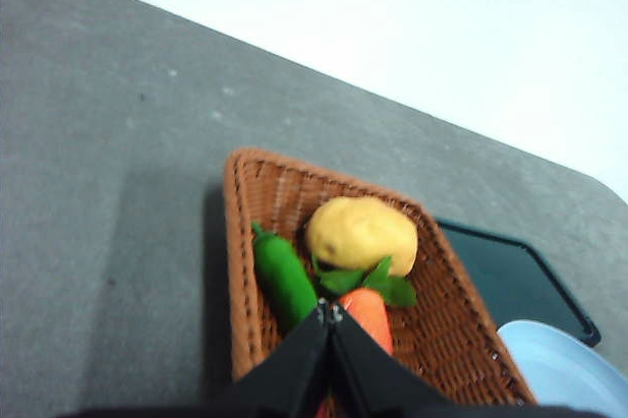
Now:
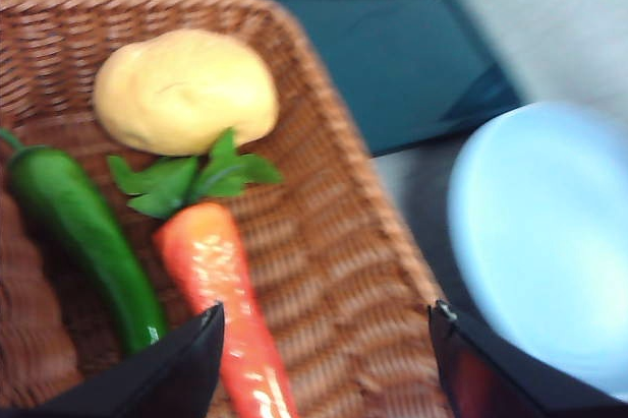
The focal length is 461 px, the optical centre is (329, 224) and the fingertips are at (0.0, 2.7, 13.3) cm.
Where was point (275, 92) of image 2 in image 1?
[418, 248]
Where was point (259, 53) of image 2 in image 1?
[413, 223]
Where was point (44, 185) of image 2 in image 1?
[274, 256]
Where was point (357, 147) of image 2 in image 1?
[476, 293]
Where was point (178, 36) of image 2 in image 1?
[369, 199]
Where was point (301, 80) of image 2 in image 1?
[436, 247]
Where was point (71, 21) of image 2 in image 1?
[306, 181]
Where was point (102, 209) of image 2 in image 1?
[307, 276]
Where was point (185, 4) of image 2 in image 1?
[369, 191]
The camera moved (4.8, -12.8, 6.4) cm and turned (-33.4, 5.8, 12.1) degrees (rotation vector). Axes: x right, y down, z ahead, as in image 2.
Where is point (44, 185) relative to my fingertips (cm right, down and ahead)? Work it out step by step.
Match in image 1: (274, 256)
Lens distortion: small
Without the rotation = (274, 256) rotated by (33.4, -5.8, -12.1) degrees = (191, -17)
Disparity in y = -17 - 185 = -202 px
Pixels from centre = -17 - 224 = -241 px
Depth = (focal length · move down - pixels from centre · move ahead) / disparity = (461 · (-12.8) - (-241) · 6.4) / (-202) = (-5900.8 - (-1542.4)) / (-202) = -4358.4 / (-202) = 21.6 cm
Right of the camera ≈ -13.2 cm
Down from the camera ≈ -1.8 cm
Offset = (right, down, depth) - fingertips = (-13.2, -1.8, 21.6) - (0.0, 2.7, 13.3) = (-13.2, -4.5, 8.3) cm
Is that point where the fingertips would close? no
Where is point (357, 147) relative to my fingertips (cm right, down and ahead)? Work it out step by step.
Match in image 1: (476, 293)
Lens distortion: small
Without the rotation = (476, 293) rotated by (33.4, -5.8, -12.1) degrees = (419, -18)
Disparity in y = -18 - 147 = -165 px
Pixels from centre = -18 - 224 = -242 px
Depth = (focal length · move down - pixels from centre · move ahead) / disparity = (461 · (-12.8) - (-242) · 6.4) / (-165) = (-5900.8 - (-1548.8)) / (-165) = -4352 / (-165) = 26.4 cm
Right of the camera = (x - centre x) · depth / focal length = (357 - 329) · 26.4 / 461 = 1.6 cm
Down from the camera = (y - centre y) · depth / focal length = (147 - 224) · 26.4 / 461 = -4.4 cm
Offset = (right, down, depth) - fingertips = (1.6, -4.4, 26.4) - (0.0, 2.7, 13.3) = (1.6, -7.1, 13.1) cm
Is that point where the fingertips would close? no
